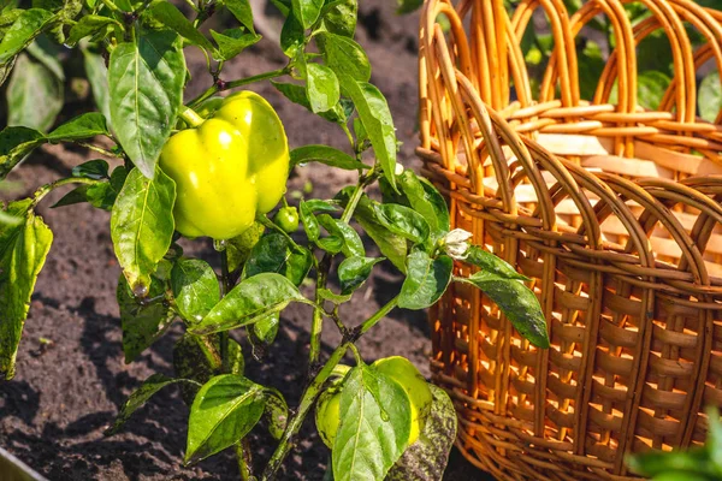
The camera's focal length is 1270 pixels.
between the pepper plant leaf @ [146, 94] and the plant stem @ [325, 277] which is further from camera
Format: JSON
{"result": "plant stem"}
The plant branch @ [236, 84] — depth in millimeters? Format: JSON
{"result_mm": 750}
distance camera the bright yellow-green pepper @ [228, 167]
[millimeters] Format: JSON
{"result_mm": 750}
